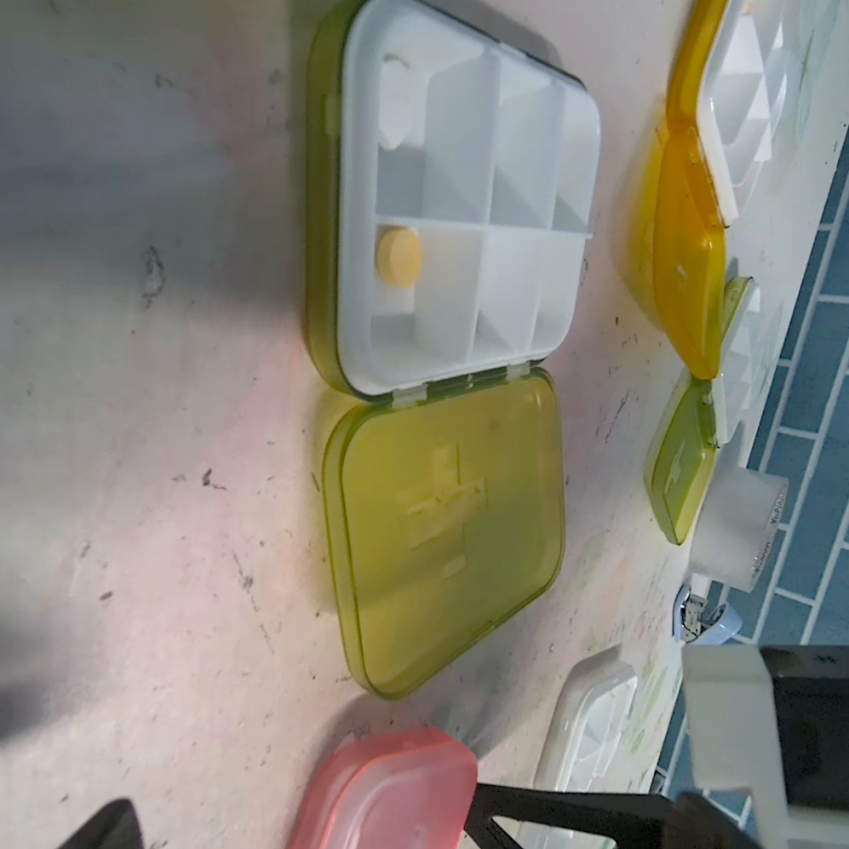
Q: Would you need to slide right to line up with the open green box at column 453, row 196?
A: yes
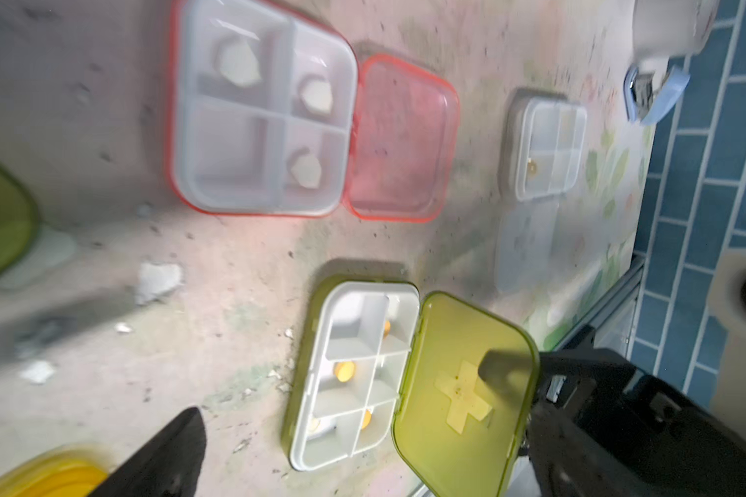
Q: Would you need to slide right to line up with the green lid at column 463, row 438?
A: yes
